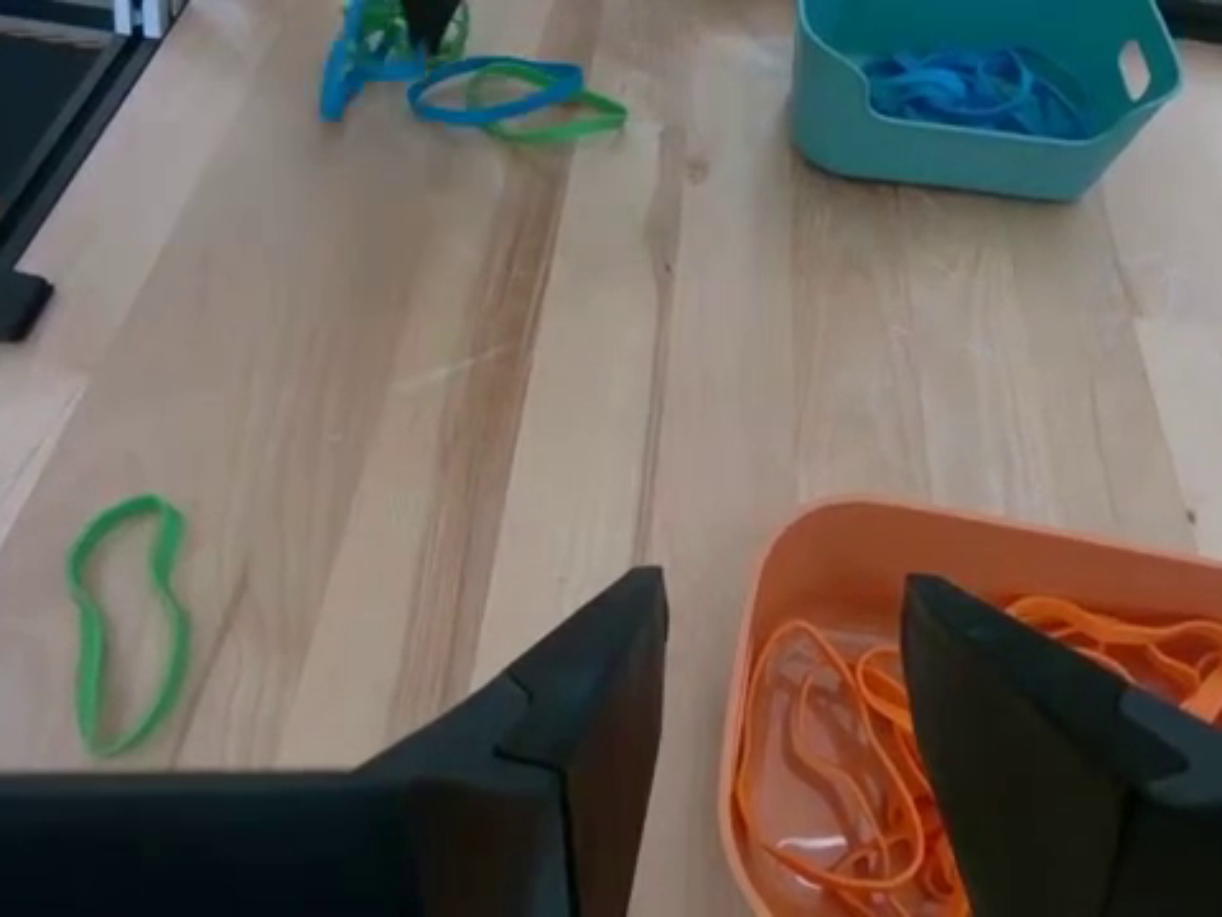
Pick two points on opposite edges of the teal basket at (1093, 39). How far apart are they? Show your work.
Actual size: about 14.4 cm
Edge pixels: (793, 100), (1164, 100)
Size in the image = 1164 - 793 = 371 px
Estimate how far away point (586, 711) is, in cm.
6.6
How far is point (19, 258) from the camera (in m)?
0.29
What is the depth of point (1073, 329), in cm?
32.6
